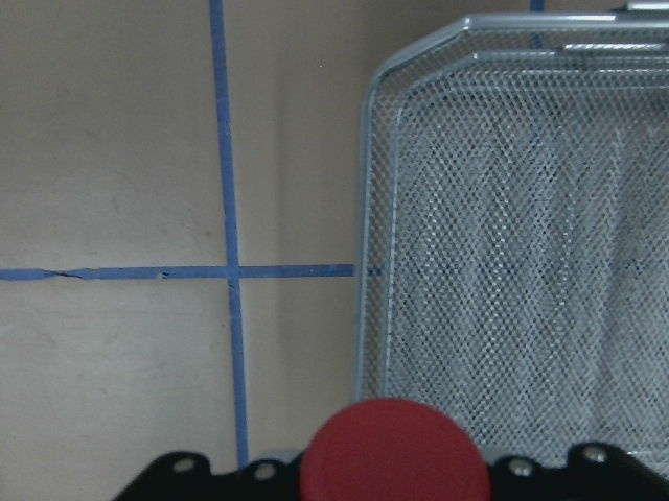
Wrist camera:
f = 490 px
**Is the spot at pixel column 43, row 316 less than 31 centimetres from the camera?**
No

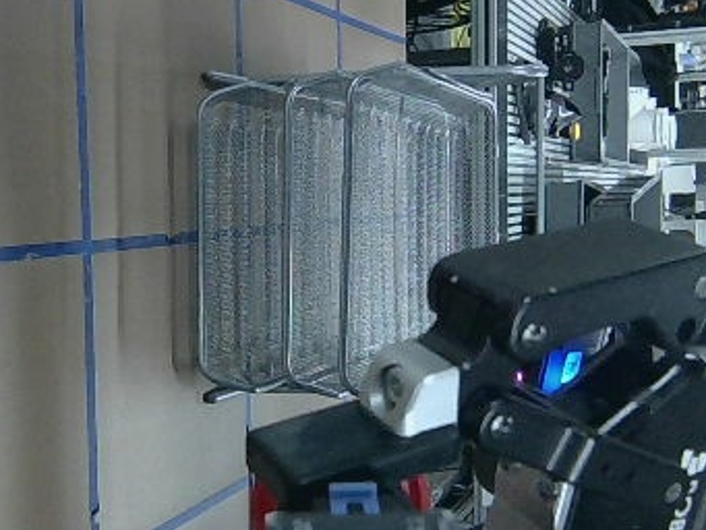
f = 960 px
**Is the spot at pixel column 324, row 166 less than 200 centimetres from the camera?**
Yes

